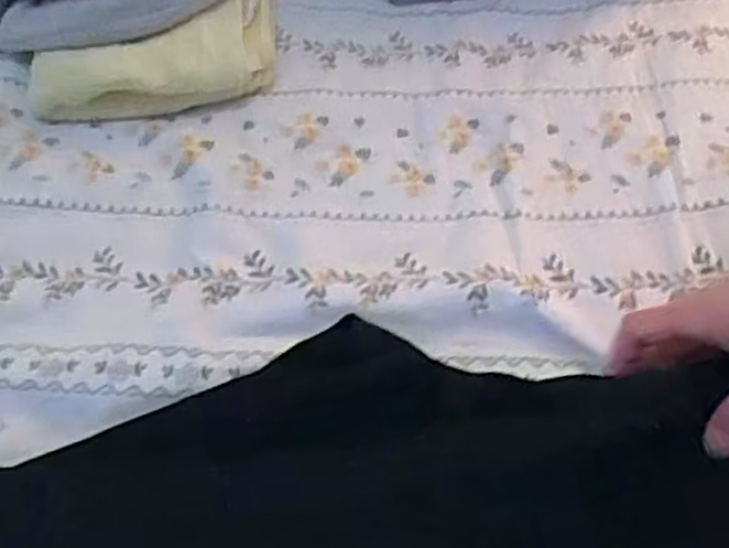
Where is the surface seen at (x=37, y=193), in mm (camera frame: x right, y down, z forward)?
(-203, -50, 481)

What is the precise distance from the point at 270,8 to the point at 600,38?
24.6 cm

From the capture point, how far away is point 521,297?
469 mm

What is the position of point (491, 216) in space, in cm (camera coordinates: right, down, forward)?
(7.8, -3.7, 50.3)

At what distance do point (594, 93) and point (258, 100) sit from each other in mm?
235

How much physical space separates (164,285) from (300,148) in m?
0.127

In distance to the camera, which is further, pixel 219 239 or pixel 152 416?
pixel 219 239

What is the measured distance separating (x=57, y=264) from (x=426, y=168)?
0.777ft

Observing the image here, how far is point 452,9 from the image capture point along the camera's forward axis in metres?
0.604

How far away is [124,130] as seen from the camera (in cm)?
51.7

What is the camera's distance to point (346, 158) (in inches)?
20.49

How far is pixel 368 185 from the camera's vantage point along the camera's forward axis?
510mm

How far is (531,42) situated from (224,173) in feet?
0.837

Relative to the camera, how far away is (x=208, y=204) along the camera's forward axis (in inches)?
19.20

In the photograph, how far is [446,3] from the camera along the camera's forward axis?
60.7 cm

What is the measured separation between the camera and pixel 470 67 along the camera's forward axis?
56.5cm

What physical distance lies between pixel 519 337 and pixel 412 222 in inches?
3.68

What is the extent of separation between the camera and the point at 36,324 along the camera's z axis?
1.449 ft

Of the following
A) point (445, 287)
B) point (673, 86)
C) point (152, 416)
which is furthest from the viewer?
point (673, 86)

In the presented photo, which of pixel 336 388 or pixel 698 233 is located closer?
pixel 336 388

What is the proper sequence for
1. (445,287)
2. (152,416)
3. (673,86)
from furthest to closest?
(673,86)
(445,287)
(152,416)

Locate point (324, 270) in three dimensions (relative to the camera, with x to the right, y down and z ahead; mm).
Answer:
(-24, -3, 471)

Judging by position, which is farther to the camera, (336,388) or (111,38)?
(111,38)
